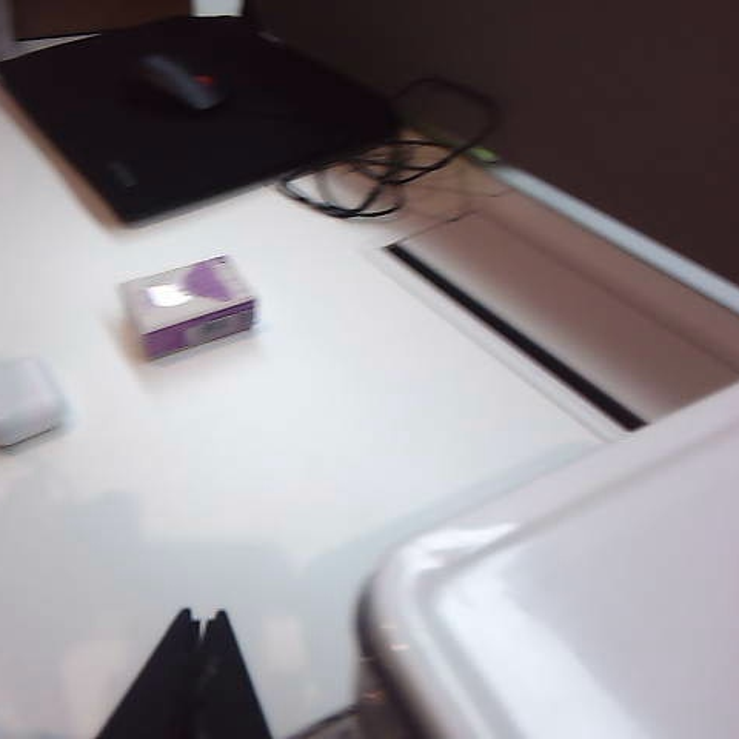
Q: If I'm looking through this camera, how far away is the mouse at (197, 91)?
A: about 62.8 cm
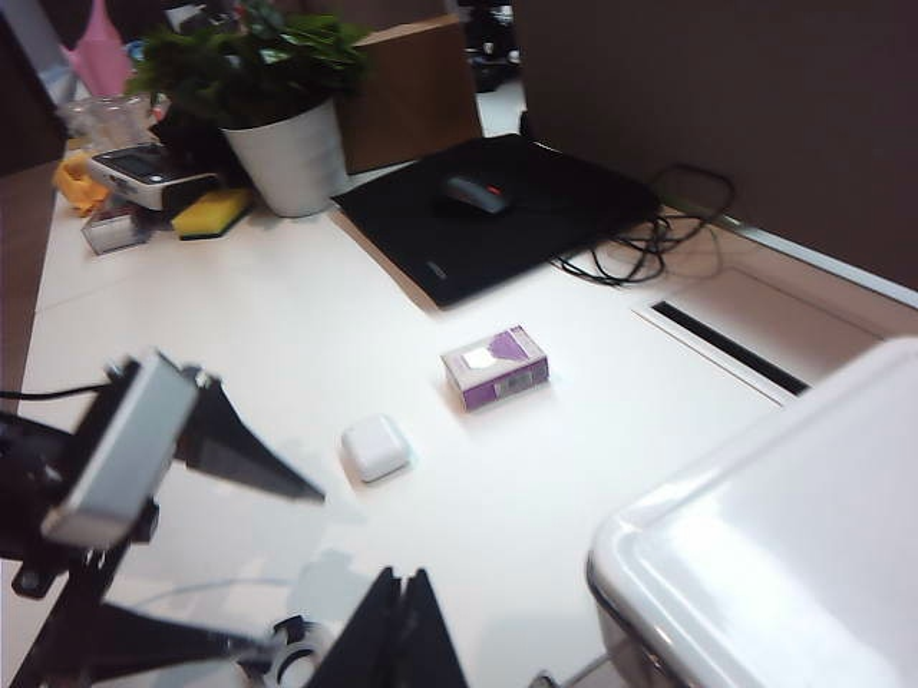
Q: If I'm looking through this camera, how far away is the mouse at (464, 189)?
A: about 75.5 cm
